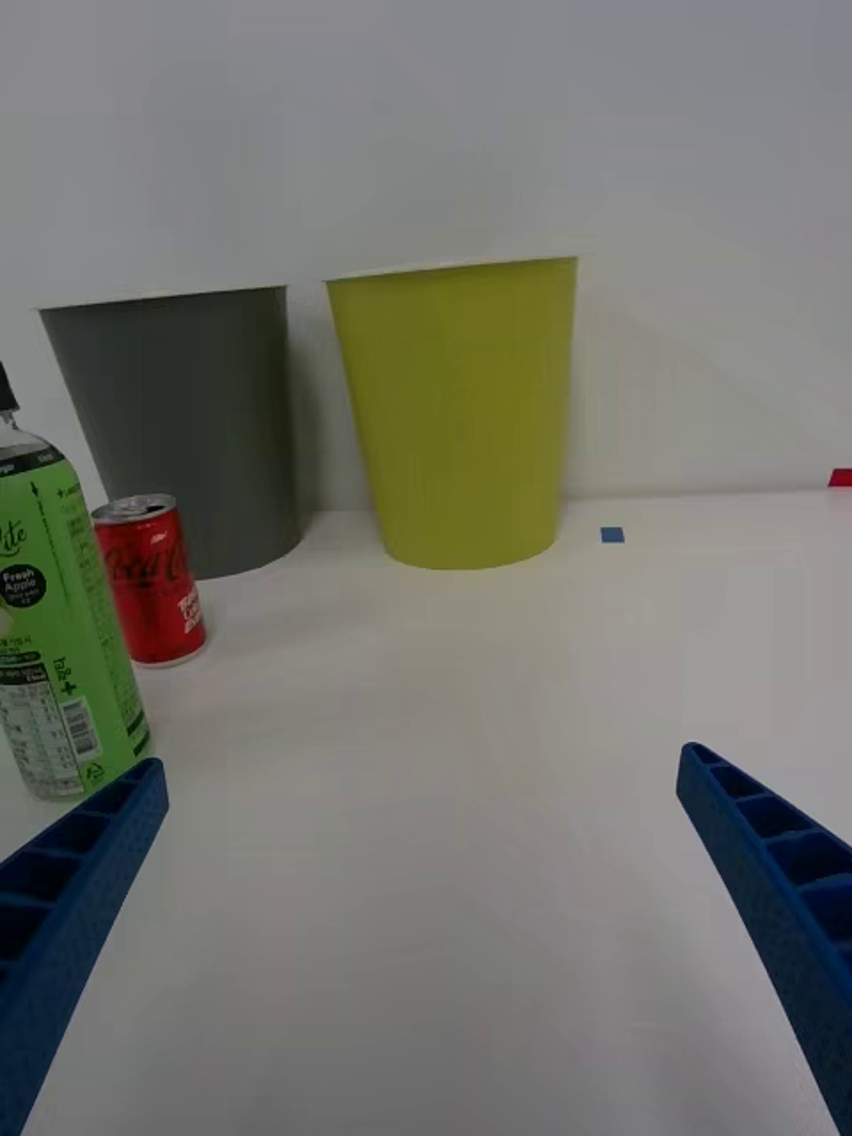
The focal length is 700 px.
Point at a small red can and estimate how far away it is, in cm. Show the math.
Location: (149, 583)
Edges: (130, 497), (171, 664)
Size in the image = sqrt((171 - 130)**2 + (664 - 497)**2) = 172 px
True size ~ 11.2 cm
Distance = focal length * true size / size in the image = 700 * 11.2 / 172 = 45.6 cm
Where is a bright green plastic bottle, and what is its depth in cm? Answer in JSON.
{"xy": [52, 622], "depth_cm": 30.7}
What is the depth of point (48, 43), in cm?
57.8
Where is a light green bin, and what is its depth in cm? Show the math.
Location: (462, 412)
Edges: (451, 268), (483, 568)
Size in the image = sqrt((483 - 451)**2 + (568 - 268)**2) = 302 px
True size ~ 22.7 cm
Distance = focal length * true size / size in the image = 700 * 22.7 / 302 = 52.6 cm
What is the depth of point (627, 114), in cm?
56.5
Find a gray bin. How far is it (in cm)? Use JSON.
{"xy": [187, 426], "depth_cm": 53.9}
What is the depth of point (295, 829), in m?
0.312
